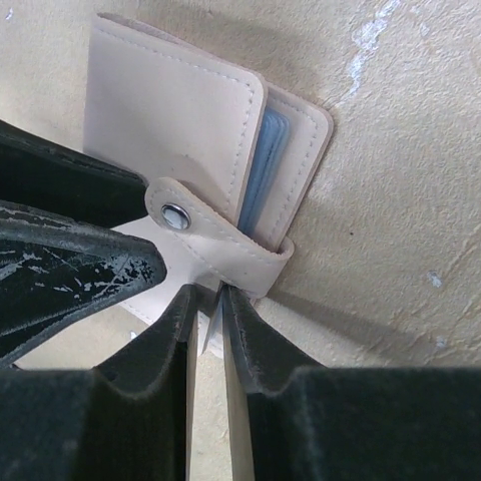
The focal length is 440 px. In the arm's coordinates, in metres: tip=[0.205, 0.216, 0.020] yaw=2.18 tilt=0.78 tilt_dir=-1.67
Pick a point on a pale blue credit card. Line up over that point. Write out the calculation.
Pale blue credit card: pixel (270, 150)
Where the gripper would land: (211, 291)
Gap right in the picture ≈ 0.016 m
Gap up in the picture ≈ 0.049 m
Picture right, in the arm's axes = (cos(yaw), sin(yaw)) = (cos(2.18), sin(2.18)) = (-0.572, 0.820)
Picture up, in the arm's axes = (-sin(yaw), cos(yaw)) = (-0.820, -0.572)
Move = gap right × picture right + gap up × picture up = 0.016 × (-0.572, 0.820) + 0.049 × (-0.820, -0.572) = (-0.049, -0.015) m
New position = tip + move = (0.205, 0.216) + (-0.049, -0.015) = (0.156, 0.201) m
Distance to move = √((-0.049)² + (-0.015)²) = 0.051 m
Lined up to begin with (within 0.02 m)? 0.051 ≥ 0.02, so no
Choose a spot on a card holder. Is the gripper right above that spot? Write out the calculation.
Card holder: pixel (172, 110)
Where the gripper would land: (211, 291)
Gap right in the picture ≈ -0.009 m
Gap up in the picture ≈ 0.059 m
Picture right, in the arm's axes = (cos(yaw), sin(yaw)) = (cos(2.18), sin(2.18)) = (-0.572, 0.820)
Picture up, in the arm's axes = (-sin(yaw), cos(yaw)) = (-0.820, -0.572)
Move = gap right × picture right + gap up × picture up = -0.009 × (-0.572, 0.820) + 0.059 × (-0.820, -0.572) = (-0.043, -0.041) m
New position = tip + move = (0.205, 0.216) + (-0.043, -0.041) = (0.162, 0.175) m
Distance to move = √((-0.043)² + (-0.041)²) = 0.059 m
Lined up (within 0.02 m)? 0.059 ≥ 0.02, so no
